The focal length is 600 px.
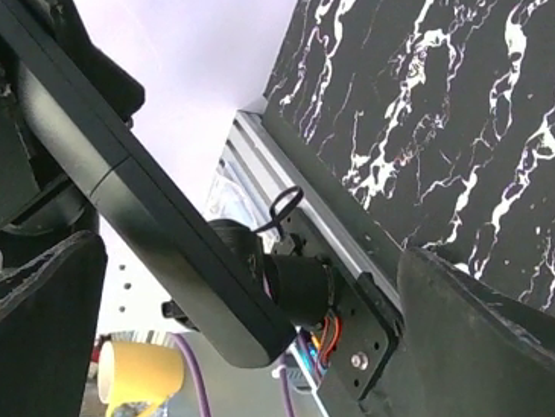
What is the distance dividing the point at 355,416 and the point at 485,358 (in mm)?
425

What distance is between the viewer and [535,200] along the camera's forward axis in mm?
371

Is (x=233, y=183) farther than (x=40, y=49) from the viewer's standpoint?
Yes

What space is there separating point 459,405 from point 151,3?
62.7cm

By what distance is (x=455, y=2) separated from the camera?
0.449 m

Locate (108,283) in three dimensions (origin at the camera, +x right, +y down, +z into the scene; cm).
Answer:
(-13.3, 5.9, 46.6)

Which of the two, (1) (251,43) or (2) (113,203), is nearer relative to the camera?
(2) (113,203)

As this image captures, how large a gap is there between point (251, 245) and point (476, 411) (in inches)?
14.87

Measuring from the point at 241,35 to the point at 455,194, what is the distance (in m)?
0.378

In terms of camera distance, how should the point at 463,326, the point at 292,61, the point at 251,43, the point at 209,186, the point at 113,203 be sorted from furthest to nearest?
the point at 209,186, the point at 251,43, the point at 292,61, the point at 113,203, the point at 463,326

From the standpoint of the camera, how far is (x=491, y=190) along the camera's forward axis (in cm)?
40.2

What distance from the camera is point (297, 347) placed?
58.7 cm

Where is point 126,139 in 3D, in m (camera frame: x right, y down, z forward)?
(-0.033, -0.015, 0.127)

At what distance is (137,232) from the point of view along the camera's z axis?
0.437 feet

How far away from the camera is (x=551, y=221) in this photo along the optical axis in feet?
1.183

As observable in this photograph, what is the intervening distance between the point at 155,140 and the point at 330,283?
1.112 ft

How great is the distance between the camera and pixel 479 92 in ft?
1.375

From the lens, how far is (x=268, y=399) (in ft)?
2.041

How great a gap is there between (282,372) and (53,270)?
49.8cm

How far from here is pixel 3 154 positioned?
14.4 cm

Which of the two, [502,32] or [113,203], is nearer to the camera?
[113,203]

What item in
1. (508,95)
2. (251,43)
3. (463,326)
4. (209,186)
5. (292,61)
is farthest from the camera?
(209,186)

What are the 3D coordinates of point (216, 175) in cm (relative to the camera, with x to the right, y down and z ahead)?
(-8.2, -4.5, 80.3)
